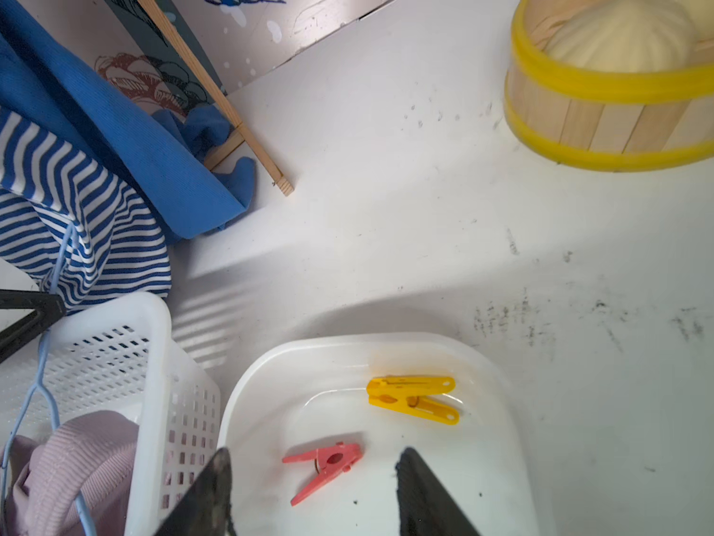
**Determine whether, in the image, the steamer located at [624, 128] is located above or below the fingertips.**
In the image, the steamer located at [624, 128] is above the fingertips.

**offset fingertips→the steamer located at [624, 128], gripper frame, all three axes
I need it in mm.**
I'd say 191 millimeters right, 79 millimeters up and 154 millimeters forward.

